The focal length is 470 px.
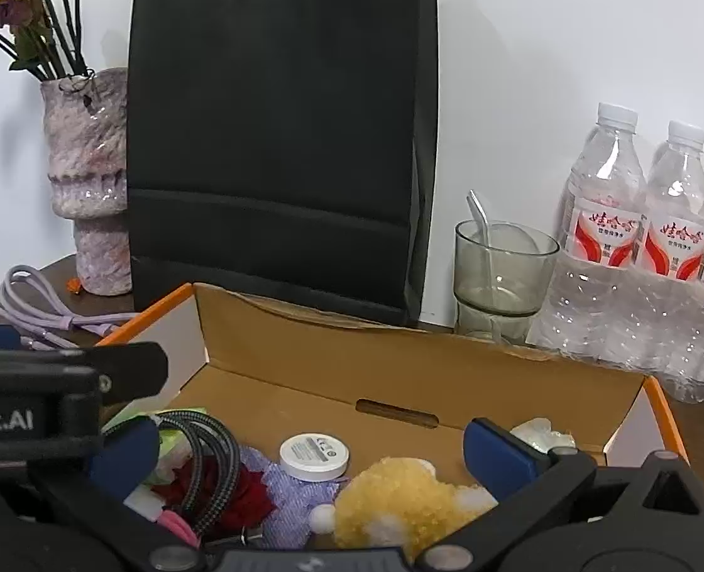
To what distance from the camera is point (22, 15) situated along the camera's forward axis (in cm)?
28.3

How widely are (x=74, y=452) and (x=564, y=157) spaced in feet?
1.30

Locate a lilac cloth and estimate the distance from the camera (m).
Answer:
(293, 493), 0.230 m

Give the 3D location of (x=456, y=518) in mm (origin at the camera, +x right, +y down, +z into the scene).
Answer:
(45, 95, 174)

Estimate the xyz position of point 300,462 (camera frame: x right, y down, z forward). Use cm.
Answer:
(-2.8, 10.0, 25.1)

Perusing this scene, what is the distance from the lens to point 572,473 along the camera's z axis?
0.258 feet

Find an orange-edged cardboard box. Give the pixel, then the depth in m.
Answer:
(374, 361), 0.308 m

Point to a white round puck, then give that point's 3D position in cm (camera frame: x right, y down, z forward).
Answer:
[315, 456], at (-2.0, 9.9, 25.9)

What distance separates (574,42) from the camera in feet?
1.04

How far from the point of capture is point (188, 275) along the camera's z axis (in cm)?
38.5

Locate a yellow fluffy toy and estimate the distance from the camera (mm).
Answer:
(400,505), 185 mm

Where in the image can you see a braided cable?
[229,467]

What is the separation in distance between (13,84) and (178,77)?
0.48 metres

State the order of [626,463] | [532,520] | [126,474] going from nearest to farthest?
[532,520]
[126,474]
[626,463]

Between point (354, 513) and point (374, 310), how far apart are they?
0.559 ft

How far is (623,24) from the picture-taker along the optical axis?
11.60 inches

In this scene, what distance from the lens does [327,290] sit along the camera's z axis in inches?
13.74

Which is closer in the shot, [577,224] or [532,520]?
[532,520]

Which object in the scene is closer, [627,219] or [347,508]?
[347,508]

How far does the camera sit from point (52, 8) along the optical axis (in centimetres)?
33.9

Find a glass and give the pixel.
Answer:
[500, 273]

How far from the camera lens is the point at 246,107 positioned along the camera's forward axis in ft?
1.06

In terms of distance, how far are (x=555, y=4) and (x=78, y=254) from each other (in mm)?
531
